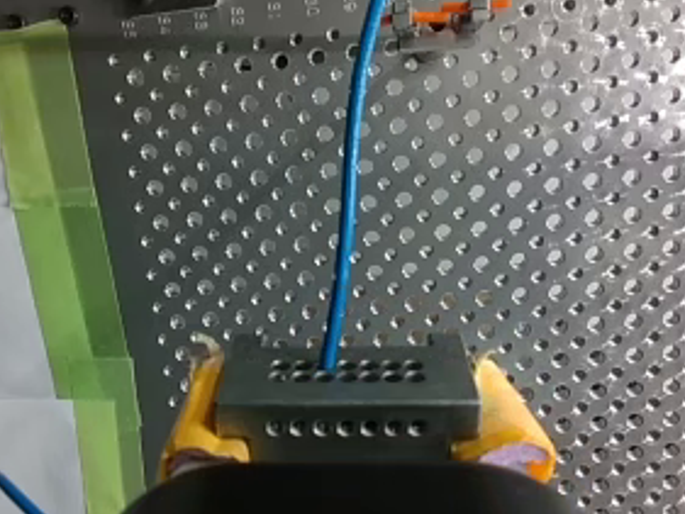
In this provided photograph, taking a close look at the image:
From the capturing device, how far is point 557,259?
412mm

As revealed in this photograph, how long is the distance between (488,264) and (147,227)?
0.20 m

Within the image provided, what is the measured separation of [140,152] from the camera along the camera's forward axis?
414 millimetres

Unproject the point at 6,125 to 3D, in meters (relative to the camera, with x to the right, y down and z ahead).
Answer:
(-0.190, -0.074, 0.417)

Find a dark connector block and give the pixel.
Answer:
[347,395]

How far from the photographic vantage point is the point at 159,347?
43.8 centimetres

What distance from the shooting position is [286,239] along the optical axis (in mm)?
417

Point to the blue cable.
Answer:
(352, 193)

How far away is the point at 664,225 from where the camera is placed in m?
0.40

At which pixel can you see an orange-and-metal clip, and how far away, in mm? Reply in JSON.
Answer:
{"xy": [405, 20], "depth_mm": 238}

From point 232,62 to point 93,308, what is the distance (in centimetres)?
16.6

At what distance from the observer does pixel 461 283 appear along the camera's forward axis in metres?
0.42

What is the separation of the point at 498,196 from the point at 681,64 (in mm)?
111

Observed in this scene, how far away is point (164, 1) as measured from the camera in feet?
1.28

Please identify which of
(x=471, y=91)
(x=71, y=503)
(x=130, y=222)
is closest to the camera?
(x=471, y=91)

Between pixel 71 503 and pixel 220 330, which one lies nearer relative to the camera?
pixel 220 330

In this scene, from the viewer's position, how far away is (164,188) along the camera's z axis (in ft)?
1.37

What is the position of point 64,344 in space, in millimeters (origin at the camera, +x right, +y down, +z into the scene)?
(-169, 53, 443)

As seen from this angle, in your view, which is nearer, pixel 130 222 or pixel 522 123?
pixel 522 123

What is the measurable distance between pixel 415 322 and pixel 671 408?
154 millimetres
